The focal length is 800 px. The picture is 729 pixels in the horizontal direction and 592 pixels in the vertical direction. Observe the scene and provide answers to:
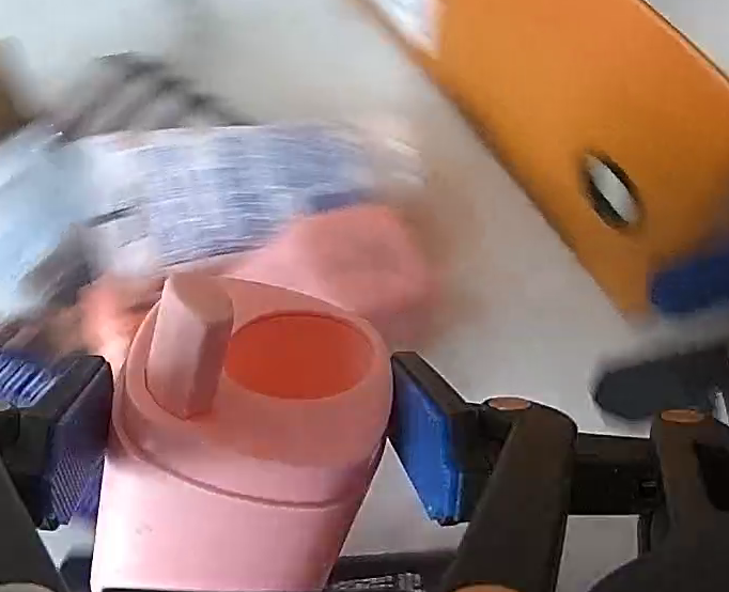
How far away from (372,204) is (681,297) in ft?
0.320

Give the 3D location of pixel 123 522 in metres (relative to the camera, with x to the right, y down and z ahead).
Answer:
(-0.041, 0.040, 0.131)

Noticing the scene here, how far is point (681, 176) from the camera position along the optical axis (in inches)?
8.30

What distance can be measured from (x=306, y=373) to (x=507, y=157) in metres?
0.174

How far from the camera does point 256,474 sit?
0.122 m

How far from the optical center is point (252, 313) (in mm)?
145

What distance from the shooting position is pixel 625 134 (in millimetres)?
224

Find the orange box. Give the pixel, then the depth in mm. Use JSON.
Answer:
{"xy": [605, 66], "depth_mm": 214}

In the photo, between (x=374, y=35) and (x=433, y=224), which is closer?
(x=433, y=224)

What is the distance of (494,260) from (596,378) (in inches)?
2.26

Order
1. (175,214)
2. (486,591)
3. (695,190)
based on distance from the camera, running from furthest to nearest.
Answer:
(175,214), (695,190), (486,591)

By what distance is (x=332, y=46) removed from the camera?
13.05 inches

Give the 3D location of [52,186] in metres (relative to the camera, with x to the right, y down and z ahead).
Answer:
(-0.103, -0.035, 0.249)

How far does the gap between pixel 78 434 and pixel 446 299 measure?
18.1 cm

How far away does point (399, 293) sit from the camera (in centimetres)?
23.8

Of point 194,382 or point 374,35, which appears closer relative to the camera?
point 194,382

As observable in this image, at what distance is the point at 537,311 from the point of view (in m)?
0.276

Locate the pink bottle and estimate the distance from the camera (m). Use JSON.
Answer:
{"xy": [241, 451], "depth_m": 0.121}

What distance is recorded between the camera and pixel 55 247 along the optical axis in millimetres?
249
